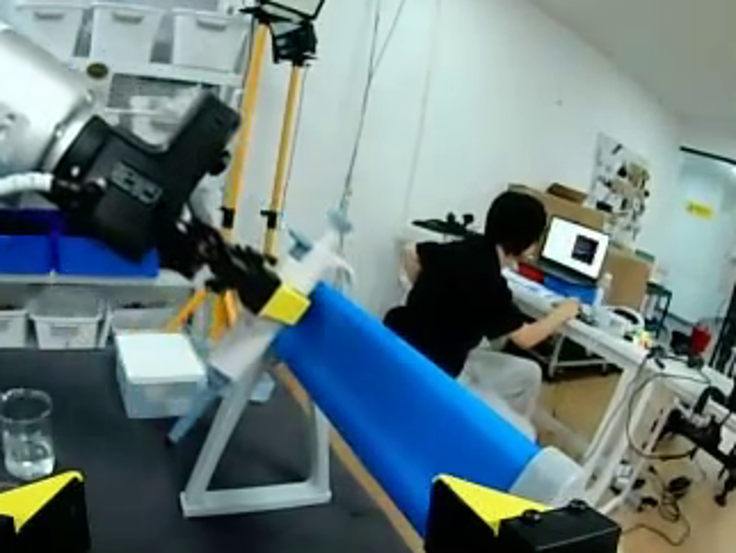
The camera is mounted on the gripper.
[request] Kindly provide the distance between pixel (627,497) and pixel (325,117). Answer in m. Round it.
[reply] 2.5
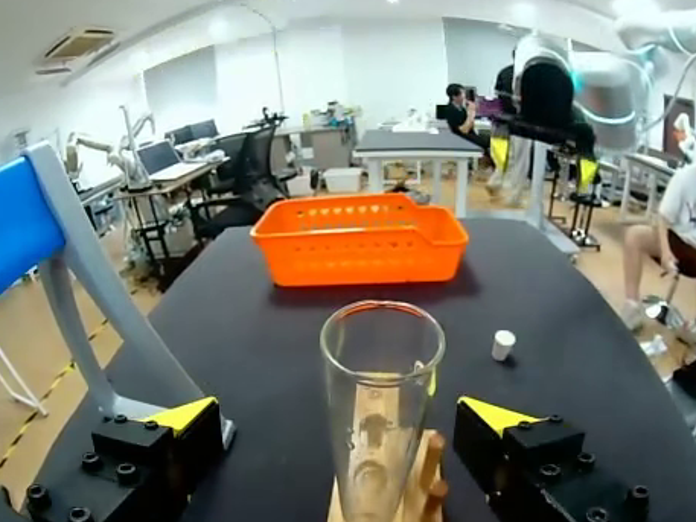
[request] Kindly provide the distance between pixel (322,38) and pixel (413,253). Answer in m. Round it.
[reply] 5.2
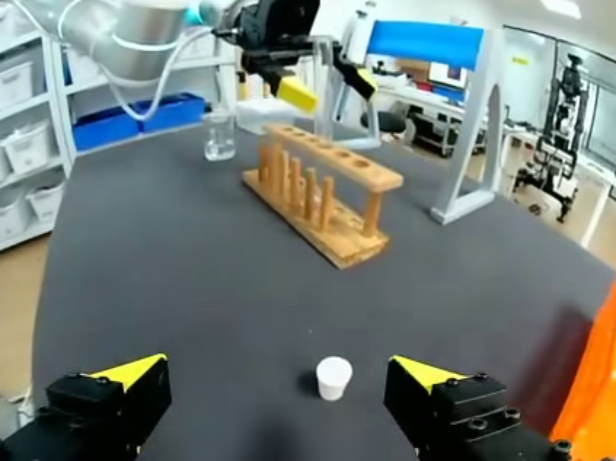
[request] Kindly provide the distance between pixel (264,284) and pixel (99,101). Answer in m. Round it.
[reply] 2.4
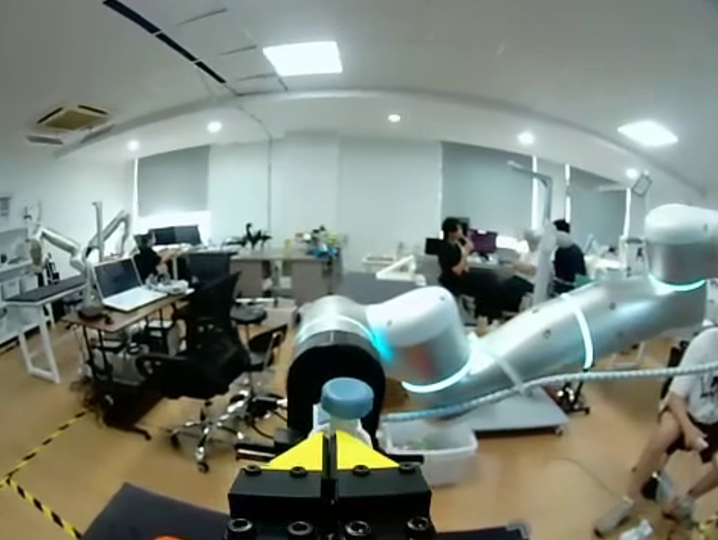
[request] Kindly provide the distance between pixel (413,77) and pixel (426,136). Answer in m. Round it.
[reply] 2.0
